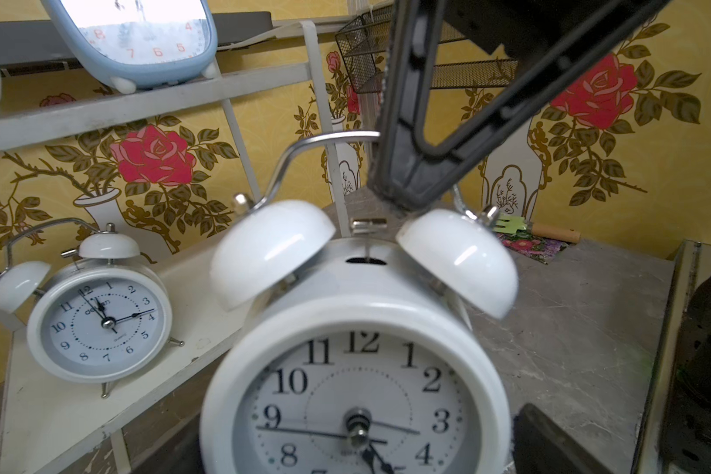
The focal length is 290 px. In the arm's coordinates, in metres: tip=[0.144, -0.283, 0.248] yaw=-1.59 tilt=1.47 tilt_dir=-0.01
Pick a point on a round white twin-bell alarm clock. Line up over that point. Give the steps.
Round white twin-bell alarm clock: at (402, 460)
Spot straight below the gripper: below the image
Offset right in the image ≈ 0.010 m
Offset up in the image ≈ -0.017 m, after correcting for the viewing angle (in raw pixels, the point is above the landing spot)
Image right, in the arm's axes = (cos(yaw), sin(yaw)) = (cos(-1.59), sin(-1.59)) = (-0.019, -1.000)
Image up, in the arm's axes = (-sin(yaw), cos(yaw)) = (1.000, -0.019)
Move = offset right * image right + offset up * image up = 0.010 * (-0.019, -1.000) + (-0.017) * (1.000, -0.019) = (-0.017, -0.010) m
Goal = tip + move = (0.144, -0.283) + (-0.017, -0.010) = (0.127, -0.293) m
Length of the move = sqrt((-0.017)^2 + (-0.010)^2) = 0.01972 m
Lined up already (within 0.02 m)? 0.01972 < 0.02, so yes
